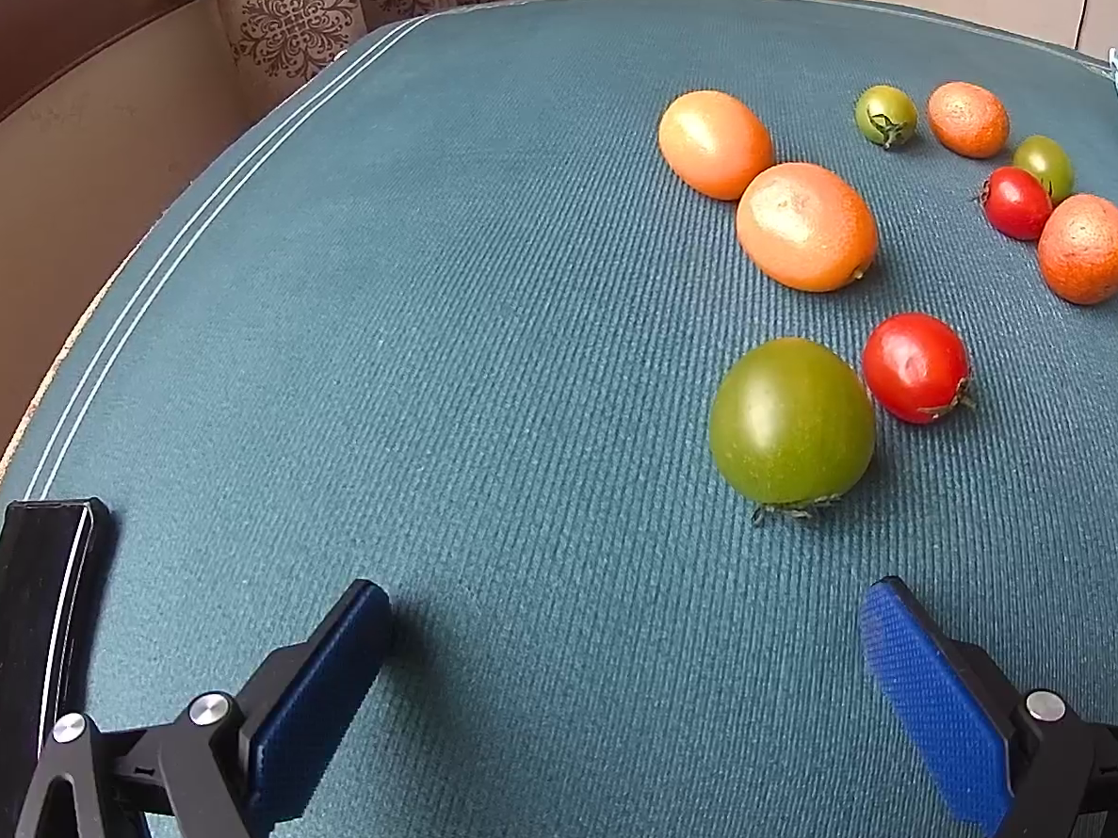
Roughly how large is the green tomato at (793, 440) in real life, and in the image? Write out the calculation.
Physical span ≈ 3.5 cm
Opposite edges: (793, 338), (793, 507)
Span in the image = 507 − 338 = 169 px
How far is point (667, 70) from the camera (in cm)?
27.4
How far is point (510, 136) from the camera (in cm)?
23.4
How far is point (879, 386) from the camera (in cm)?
13.2
